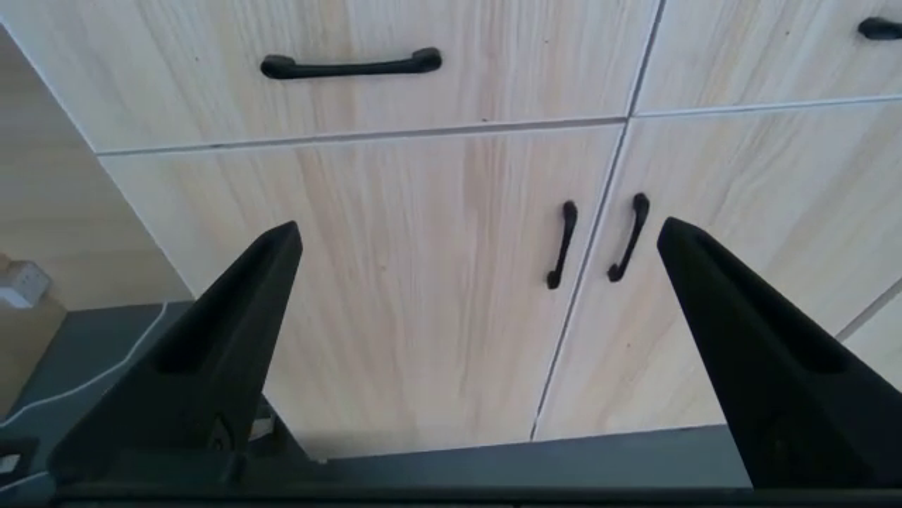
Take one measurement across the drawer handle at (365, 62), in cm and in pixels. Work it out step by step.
Physical size ≈ 13.2 cm
Endpoints: (260, 68), (441, 59)
Apparent size = √((441 - 260)² + (68 - 59)²) = 181 px
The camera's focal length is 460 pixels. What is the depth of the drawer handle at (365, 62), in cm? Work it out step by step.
Depth = focal length × physical size / apparent size = 460 × 13.2 / 181 = 33.5 cm
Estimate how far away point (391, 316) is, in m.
0.63
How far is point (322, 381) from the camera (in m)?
0.76
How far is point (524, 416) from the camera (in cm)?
96.3
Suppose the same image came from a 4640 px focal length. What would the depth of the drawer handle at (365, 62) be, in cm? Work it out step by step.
Depth = focal length × physical size / apparent size = 4640 × 13.2 / 181 = 338.4 cm
